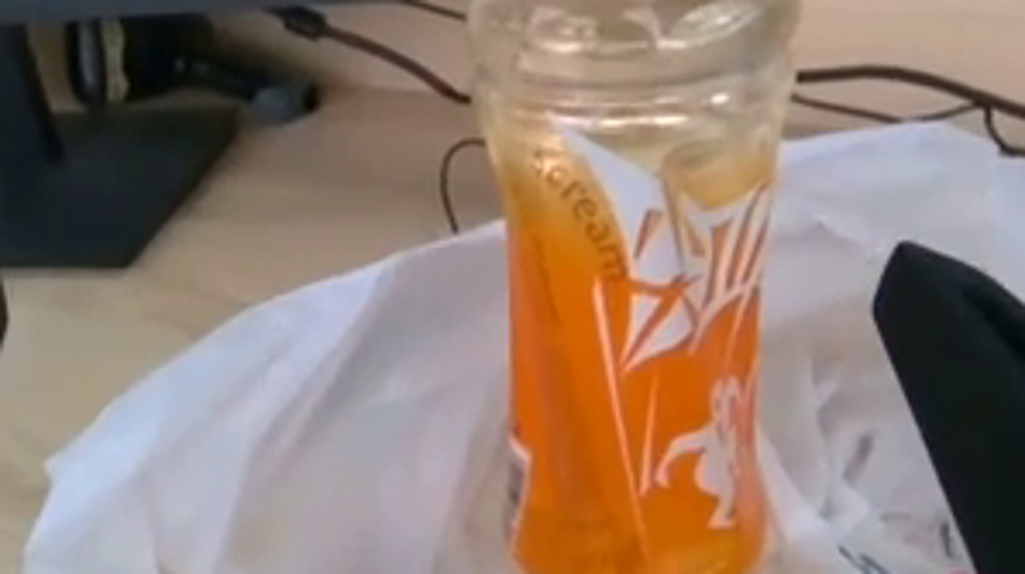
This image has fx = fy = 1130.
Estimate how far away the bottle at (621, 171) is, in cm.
23.4
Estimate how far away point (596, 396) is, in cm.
26.1
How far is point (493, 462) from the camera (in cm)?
35.5
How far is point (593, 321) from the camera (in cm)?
25.0
